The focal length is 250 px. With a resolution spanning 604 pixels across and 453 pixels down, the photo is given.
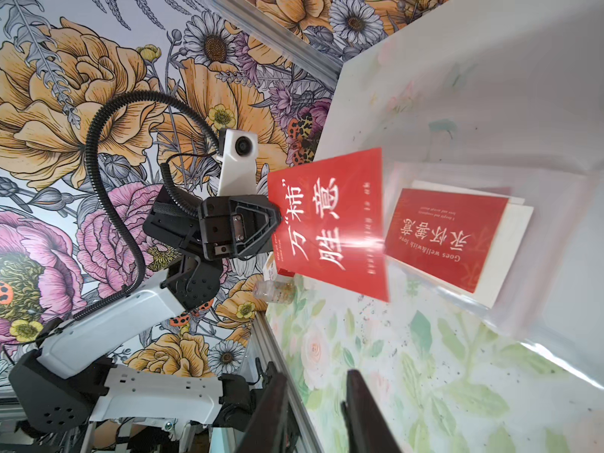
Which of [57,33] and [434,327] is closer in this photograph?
[434,327]

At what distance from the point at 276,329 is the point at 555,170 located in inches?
24.67

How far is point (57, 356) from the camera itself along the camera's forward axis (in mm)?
338

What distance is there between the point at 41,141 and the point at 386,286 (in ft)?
2.40

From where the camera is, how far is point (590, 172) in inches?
8.06

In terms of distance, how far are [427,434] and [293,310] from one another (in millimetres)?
385

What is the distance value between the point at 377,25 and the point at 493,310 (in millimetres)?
544

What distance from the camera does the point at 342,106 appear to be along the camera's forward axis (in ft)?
2.06

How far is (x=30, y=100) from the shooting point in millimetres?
534

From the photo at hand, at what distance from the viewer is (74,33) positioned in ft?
1.77

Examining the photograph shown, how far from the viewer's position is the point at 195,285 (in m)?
0.36

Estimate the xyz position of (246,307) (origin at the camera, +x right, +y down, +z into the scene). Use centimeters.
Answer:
(-17.5, 24.1, 81.4)

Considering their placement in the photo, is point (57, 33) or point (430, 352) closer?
point (430, 352)

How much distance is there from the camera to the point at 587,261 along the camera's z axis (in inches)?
7.36

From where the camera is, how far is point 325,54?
68.3 centimetres

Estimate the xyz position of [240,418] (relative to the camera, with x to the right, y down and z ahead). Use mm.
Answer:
(-115, 338, 473)

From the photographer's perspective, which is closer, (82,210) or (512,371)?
(512,371)

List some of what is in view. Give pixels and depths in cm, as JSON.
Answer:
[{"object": "cream card", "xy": [510, 251], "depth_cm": 22.7}]
